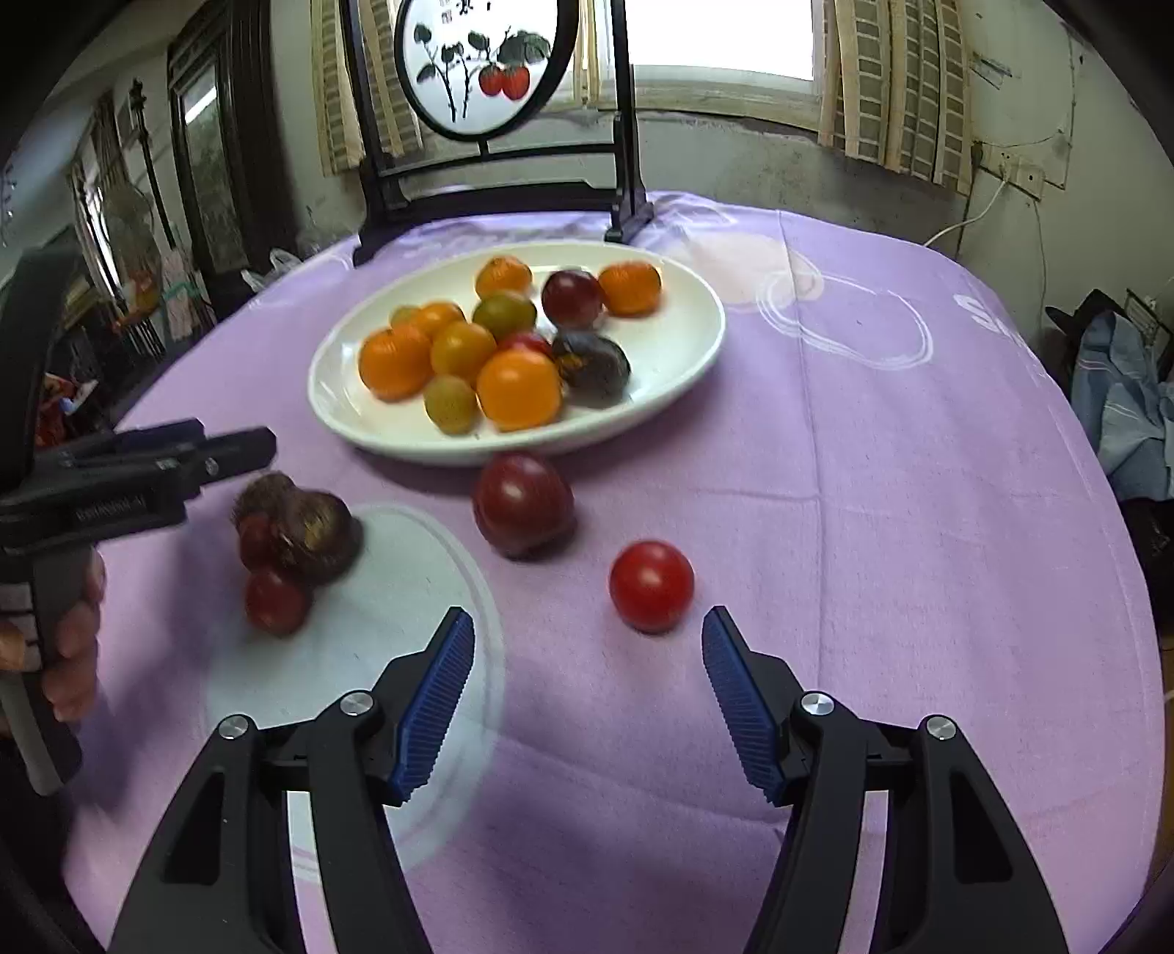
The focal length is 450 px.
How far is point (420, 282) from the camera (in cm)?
31.4
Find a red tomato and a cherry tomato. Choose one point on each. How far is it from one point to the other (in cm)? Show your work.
Red tomato: pixel (650, 584), depth ≈ 14.5 cm
Cherry tomato: pixel (254, 531), depth ≈ 16.5 cm
Difference across the image ≈ 17.3 cm
Depth difference = 16.5 - 14.5 = 2.0 cm
Distance = sqrt(difference across the image^2 + depth difference^2) = sqrt(17.3^2 + 2.0^2) = 17.4 cm
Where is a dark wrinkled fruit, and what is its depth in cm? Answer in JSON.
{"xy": [593, 365], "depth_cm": 20.7}
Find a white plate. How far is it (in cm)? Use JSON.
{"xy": [670, 346], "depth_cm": 25.9}
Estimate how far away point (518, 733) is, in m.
0.135
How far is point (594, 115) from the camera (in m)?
0.776
